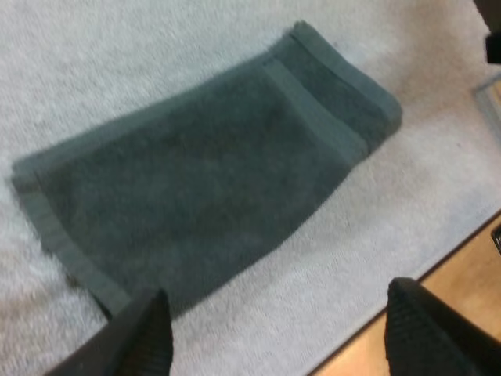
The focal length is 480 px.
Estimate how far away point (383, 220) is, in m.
0.427
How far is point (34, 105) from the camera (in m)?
0.314
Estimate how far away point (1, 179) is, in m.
0.293
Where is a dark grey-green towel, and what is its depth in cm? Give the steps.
Location: (171, 197)
Edge pixels: (181, 94), (261, 256)
Size in the image = √((261 - 181)² + (256 - 94)²) = 181 px
Physical size ≈ 13.7 cm
Depth = focal length × physical size / size in the image = 480 × 13.7 / 181 = 36.3 cm
